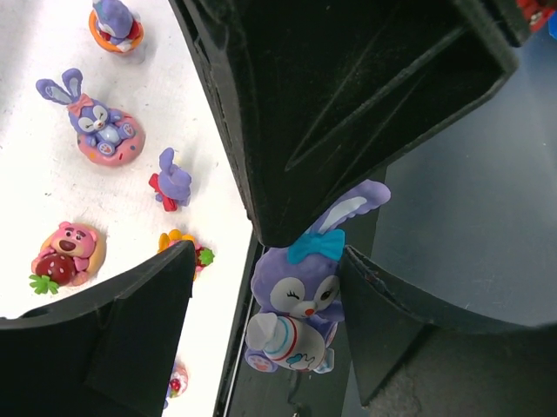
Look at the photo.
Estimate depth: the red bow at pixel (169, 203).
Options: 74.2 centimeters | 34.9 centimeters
34.9 centimeters

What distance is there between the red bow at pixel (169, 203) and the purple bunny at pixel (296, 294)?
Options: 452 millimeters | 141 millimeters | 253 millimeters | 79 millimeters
253 millimeters

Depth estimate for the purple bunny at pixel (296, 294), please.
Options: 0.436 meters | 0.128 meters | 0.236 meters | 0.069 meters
0.128 meters

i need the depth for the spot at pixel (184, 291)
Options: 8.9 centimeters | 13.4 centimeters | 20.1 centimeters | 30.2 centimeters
13.4 centimeters

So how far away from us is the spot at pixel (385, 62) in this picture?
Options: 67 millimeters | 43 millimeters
67 millimeters

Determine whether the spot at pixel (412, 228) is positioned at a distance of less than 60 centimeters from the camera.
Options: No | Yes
Yes

